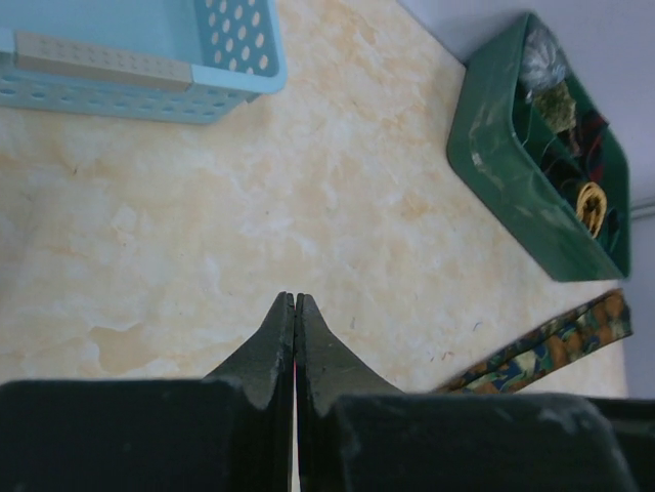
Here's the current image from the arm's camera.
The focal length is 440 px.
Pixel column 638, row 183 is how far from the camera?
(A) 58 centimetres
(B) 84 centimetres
B
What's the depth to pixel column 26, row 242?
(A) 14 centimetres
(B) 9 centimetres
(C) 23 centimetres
C
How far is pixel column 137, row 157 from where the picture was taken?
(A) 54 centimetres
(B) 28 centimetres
B
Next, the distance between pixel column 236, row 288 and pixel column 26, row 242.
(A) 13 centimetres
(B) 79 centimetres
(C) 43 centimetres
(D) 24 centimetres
A
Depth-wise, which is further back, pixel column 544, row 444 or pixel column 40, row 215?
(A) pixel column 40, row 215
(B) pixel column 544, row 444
A
